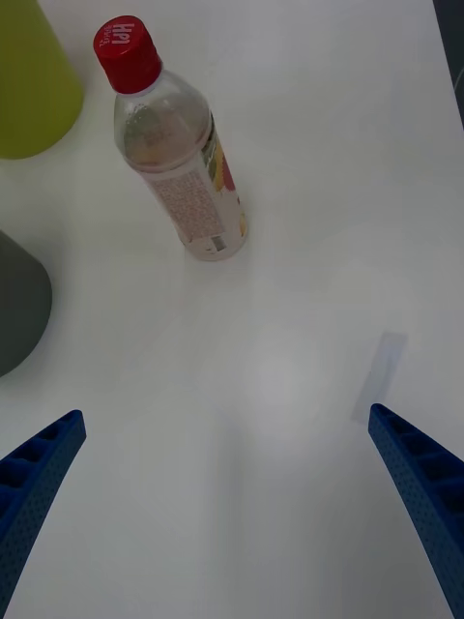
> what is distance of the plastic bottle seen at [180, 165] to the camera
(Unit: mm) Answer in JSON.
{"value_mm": 247}
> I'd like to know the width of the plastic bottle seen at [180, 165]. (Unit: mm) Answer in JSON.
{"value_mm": 65}
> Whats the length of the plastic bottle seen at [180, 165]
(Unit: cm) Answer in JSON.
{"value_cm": 19.9}
